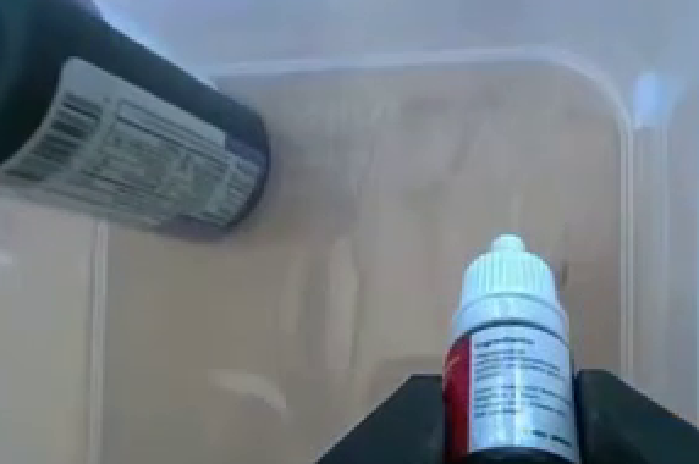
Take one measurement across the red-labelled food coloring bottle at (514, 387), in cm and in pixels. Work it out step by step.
Real span ≈ 1.6 cm
Opposite edges: (446, 389), (570, 387)
Span in pixels = √((570 - 446)² + (389 - 387)²) = 124 px
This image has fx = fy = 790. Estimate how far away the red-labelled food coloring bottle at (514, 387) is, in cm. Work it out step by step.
Depth = focal length · real span / span in pixels = 790 · 1.6 / 124 = 10.2 cm
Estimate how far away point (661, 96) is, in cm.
16.0
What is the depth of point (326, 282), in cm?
17.3
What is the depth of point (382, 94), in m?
0.173
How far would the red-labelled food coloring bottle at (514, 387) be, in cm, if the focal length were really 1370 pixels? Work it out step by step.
Depth = focal length · real span / span in pixels = 1370 · 1.6 / 124 = 17.7 cm
